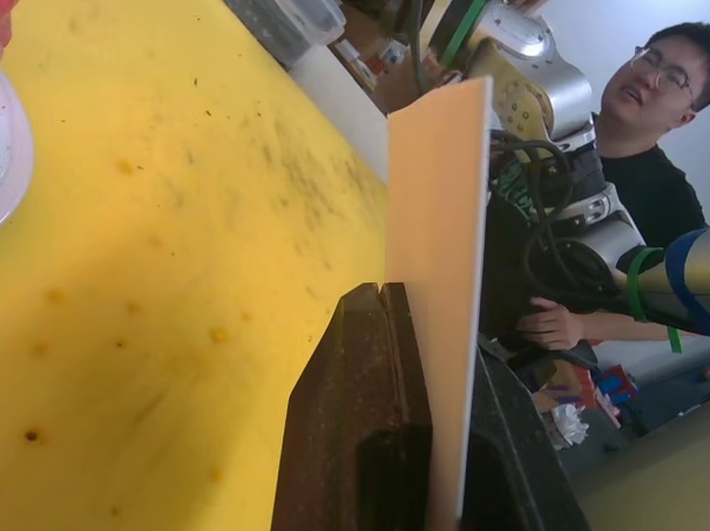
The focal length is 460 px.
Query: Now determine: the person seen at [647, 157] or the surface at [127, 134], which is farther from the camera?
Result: person seen at [647, 157]
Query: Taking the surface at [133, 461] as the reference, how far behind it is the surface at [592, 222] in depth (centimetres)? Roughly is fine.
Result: 27
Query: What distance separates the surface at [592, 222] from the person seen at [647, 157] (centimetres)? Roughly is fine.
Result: 70
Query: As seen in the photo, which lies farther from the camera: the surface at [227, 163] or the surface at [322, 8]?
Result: surface at [322, 8]
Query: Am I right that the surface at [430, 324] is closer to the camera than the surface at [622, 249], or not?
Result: Yes.
